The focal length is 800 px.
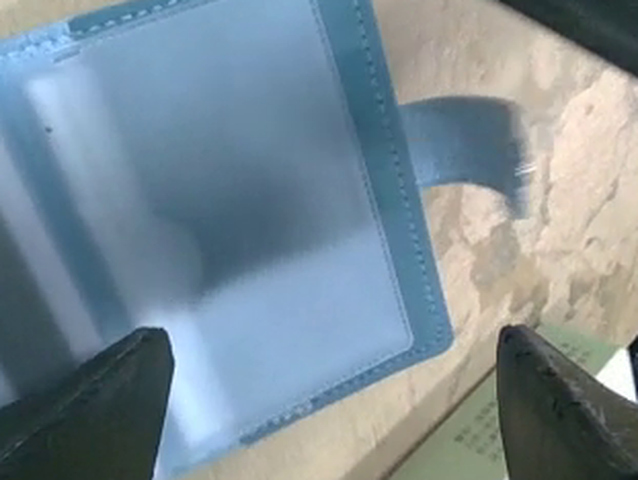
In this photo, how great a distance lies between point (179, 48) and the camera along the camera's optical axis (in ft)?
0.521

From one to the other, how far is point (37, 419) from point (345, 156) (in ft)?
0.330

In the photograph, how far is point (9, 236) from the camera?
14.8 cm

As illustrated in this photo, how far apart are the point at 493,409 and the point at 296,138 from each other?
121 millimetres

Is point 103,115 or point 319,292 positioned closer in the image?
point 103,115

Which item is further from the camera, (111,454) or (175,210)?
(175,210)

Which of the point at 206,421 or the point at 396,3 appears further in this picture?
the point at 396,3

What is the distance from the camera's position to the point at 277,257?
0.180 metres

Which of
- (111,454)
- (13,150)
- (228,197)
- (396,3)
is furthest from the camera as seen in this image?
(396,3)

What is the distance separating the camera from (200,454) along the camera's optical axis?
0.607 feet

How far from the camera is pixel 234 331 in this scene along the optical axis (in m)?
0.180

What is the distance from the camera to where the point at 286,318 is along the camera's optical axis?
18.5 centimetres

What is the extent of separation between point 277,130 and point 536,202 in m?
0.125

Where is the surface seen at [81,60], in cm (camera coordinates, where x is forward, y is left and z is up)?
(15.0, 4.4, 3.3)

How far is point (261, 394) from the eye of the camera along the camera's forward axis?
0.616 feet

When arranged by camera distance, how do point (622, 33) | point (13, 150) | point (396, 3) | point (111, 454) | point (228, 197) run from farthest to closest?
point (396, 3)
point (228, 197)
point (13, 150)
point (111, 454)
point (622, 33)

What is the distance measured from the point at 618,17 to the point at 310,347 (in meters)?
0.128

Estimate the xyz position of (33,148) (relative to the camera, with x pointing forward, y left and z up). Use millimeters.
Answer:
(148, 52, 17)

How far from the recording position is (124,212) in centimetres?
16.0

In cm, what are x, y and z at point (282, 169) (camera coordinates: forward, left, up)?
(17.5, 0.8, 1.6)

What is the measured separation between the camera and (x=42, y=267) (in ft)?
0.499

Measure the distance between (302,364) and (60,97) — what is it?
8.2cm

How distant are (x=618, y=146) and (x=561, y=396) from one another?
0.211 m
